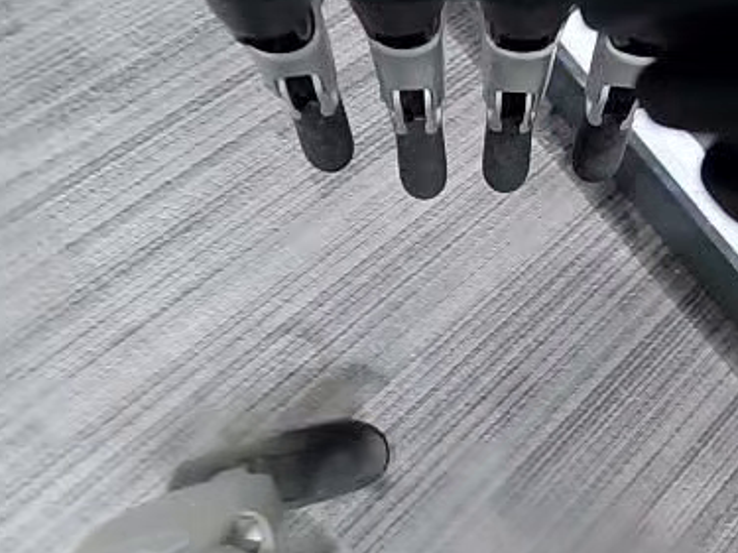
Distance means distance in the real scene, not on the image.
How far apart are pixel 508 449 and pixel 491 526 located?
0.219 ft

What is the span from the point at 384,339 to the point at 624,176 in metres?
0.287

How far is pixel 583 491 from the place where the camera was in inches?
21.65

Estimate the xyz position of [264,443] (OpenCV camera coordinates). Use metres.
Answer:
(-0.085, 0.141, 0.545)

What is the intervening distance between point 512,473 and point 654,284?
0.236 metres

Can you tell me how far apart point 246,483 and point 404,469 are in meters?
0.181

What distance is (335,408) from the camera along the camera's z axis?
554 millimetres

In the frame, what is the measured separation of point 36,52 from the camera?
23.06 inches

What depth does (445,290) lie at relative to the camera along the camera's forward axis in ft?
1.898

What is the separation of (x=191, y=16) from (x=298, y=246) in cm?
24.1

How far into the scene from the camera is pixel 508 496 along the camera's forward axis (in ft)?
1.794

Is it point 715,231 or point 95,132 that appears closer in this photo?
point 715,231

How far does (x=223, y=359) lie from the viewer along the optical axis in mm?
554

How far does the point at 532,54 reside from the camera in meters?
0.132

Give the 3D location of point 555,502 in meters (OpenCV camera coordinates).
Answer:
(0.170, 0.206, 0.547)

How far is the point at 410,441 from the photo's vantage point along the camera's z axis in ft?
1.815

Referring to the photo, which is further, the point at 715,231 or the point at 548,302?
the point at 548,302

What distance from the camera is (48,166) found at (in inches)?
22.37

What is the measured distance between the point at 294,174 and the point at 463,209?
6.43 inches

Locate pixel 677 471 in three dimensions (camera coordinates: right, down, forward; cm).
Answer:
(29.2, 18.6, 55.5)
